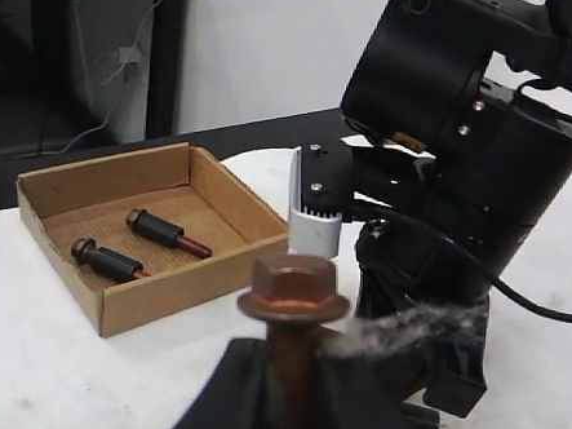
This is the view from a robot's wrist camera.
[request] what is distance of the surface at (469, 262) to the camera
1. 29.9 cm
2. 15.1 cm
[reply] 1
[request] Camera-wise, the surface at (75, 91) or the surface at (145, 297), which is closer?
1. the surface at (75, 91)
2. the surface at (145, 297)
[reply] 2
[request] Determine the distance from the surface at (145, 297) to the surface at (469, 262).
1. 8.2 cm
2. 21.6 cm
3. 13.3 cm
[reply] 2
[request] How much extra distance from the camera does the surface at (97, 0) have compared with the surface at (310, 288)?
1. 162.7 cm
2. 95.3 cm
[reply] 1
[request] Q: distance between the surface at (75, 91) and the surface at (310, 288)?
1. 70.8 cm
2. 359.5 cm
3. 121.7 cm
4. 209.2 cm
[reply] 4
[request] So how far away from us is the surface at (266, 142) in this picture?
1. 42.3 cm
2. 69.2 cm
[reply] 2
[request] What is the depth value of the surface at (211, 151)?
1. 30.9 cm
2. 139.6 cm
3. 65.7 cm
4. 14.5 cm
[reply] 3
